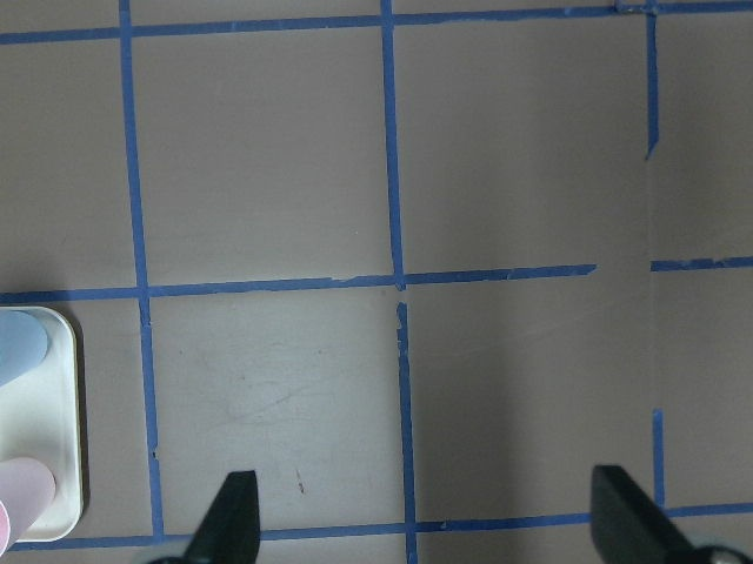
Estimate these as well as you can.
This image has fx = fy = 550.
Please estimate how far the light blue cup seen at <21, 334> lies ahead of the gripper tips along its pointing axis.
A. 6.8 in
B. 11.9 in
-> B. 11.9 in
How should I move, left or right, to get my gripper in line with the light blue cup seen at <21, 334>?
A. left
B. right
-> A. left
